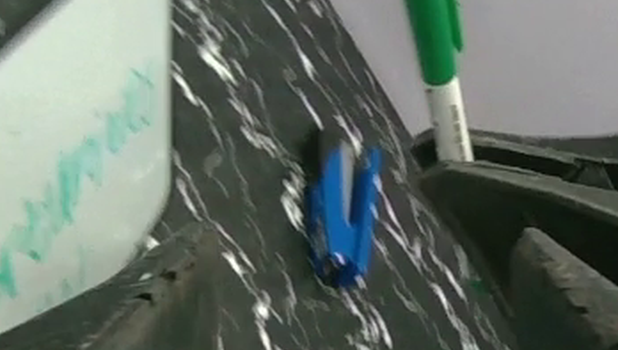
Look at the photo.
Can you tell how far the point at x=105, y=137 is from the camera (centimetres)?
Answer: That's 38.1 cm.
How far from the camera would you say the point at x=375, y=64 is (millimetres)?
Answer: It's about 876 mm away.
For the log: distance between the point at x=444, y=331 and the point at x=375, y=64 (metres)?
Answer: Roughly 0.325 m in a straight line.
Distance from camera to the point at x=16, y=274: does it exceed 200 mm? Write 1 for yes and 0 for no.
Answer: 1
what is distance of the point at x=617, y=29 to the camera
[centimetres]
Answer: 72.0 cm.
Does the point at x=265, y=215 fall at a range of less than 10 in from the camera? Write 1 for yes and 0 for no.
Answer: 0
